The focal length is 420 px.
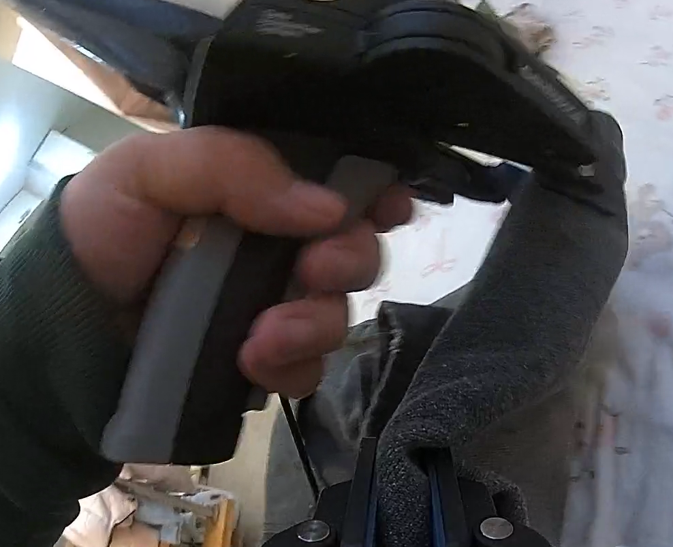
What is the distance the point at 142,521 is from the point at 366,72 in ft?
5.491

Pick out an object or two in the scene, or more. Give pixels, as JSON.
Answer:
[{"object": "pants", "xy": [528, 311]}]

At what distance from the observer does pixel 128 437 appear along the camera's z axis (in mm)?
96

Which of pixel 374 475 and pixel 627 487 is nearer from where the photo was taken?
pixel 374 475

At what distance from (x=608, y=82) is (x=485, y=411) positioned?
404mm

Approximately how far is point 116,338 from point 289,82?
0.076m

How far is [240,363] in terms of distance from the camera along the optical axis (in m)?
0.108

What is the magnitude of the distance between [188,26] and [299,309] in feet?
4.839

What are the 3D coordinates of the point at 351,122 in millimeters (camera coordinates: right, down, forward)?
(3, -37, 99)

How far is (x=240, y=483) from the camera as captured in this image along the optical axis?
1.763 meters

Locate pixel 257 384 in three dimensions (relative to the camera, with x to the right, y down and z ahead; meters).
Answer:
(-0.022, 0.029, 0.110)

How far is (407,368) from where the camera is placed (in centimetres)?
25.2

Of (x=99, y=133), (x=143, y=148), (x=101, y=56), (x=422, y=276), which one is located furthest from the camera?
(x=99, y=133)

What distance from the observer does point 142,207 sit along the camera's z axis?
0.100m

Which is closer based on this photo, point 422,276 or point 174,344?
point 174,344

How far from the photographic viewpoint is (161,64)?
106.7cm

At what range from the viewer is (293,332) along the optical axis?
0.356 feet

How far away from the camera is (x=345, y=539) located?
0.072 m
